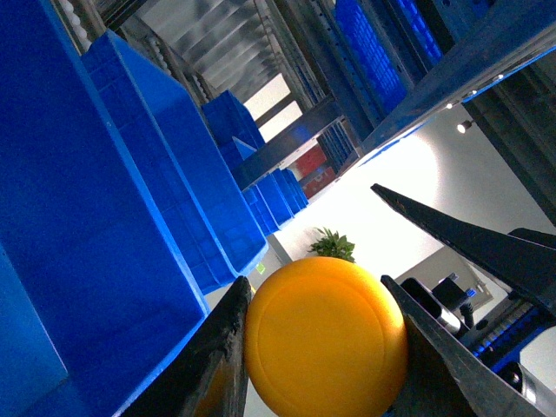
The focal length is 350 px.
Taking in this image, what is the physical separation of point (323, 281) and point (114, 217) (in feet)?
1.064

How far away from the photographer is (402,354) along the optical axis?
7.6cm

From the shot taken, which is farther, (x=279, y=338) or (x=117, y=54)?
(x=117, y=54)

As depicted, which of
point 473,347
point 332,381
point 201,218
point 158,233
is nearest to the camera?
point 332,381

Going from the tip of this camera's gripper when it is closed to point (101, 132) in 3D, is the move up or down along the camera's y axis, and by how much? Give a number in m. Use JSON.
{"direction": "up", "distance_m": 0.101}

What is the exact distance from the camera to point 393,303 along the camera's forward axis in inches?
3.23

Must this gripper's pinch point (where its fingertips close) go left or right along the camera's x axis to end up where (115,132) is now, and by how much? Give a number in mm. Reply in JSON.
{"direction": "left", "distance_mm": 179}

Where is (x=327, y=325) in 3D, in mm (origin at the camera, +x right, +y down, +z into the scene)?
(11, 25, 77)

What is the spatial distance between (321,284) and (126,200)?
1.038 ft

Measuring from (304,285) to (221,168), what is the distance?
0.760 m

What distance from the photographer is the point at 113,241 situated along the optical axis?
1.161 ft

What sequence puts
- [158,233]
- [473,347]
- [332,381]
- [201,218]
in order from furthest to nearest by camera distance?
[201,218] → [158,233] → [473,347] → [332,381]

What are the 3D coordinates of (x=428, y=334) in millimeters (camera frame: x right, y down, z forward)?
(33, 27, 75)

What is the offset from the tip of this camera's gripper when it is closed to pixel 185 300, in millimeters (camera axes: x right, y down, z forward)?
(-103, 68, 250)

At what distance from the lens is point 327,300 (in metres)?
0.079

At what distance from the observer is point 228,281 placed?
20.13 inches

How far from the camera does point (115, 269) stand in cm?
35.6

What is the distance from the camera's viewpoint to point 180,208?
0.516 metres

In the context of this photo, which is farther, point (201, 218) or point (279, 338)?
point (201, 218)

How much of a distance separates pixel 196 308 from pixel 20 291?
0.192m

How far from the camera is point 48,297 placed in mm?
368

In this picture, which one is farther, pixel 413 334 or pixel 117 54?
pixel 117 54

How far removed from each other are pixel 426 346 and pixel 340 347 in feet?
0.059

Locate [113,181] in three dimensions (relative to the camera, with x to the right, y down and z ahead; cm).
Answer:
(-16.7, -3.1, 34.8)

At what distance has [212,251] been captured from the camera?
51.2cm

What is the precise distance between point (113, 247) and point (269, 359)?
0.325m

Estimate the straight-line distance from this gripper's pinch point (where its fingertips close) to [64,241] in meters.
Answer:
0.349
